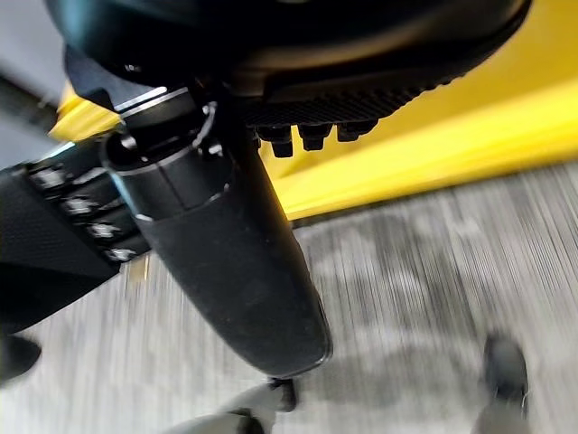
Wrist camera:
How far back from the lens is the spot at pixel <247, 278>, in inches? 2.7 inches
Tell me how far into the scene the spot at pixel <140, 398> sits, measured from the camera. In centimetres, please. 83.4 centimetres
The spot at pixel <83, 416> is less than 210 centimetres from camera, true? yes
